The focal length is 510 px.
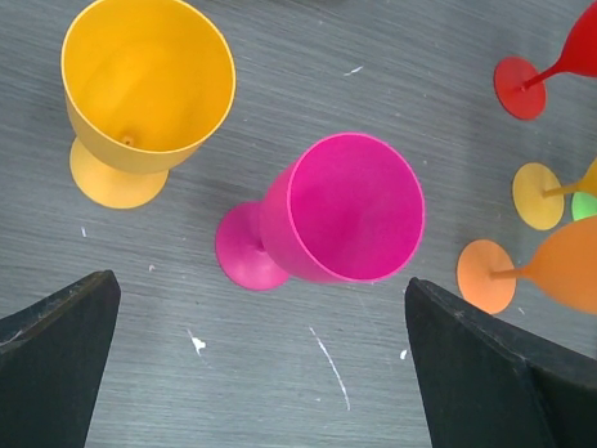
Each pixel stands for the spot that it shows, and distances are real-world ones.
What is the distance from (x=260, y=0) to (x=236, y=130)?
5.14 inches

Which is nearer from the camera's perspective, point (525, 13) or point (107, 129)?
point (107, 129)

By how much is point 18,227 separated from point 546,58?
0.59 metres

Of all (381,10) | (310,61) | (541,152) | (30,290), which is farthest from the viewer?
(541,152)

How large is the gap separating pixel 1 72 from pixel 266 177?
220 mm

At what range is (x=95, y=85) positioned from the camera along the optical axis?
0.975 ft

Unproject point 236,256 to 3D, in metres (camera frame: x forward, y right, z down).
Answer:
(0.409, -0.051, 0.027)

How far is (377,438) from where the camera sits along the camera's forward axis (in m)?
0.44

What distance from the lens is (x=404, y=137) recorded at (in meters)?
0.50

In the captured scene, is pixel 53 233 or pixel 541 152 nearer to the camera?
pixel 53 233

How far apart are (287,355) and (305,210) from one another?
12.9cm

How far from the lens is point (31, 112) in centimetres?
36.5

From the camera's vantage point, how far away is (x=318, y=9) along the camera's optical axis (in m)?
0.49

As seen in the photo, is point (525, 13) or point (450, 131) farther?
point (525, 13)

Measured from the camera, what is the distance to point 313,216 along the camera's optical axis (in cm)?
37.1

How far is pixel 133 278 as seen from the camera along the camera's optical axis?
37.6 centimetres

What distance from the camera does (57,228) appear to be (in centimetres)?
36.0

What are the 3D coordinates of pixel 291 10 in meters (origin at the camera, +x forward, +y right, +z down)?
(0.473, -0.007, -0.200)

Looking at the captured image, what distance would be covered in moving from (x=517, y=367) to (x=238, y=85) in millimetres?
391

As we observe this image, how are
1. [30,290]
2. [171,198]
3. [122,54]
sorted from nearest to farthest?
[122,54]
[30,290]
[171,198]

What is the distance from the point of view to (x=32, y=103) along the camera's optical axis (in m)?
0.37

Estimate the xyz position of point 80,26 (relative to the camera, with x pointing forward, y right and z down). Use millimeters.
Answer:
(233, -104, -94)

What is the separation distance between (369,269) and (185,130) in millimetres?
139
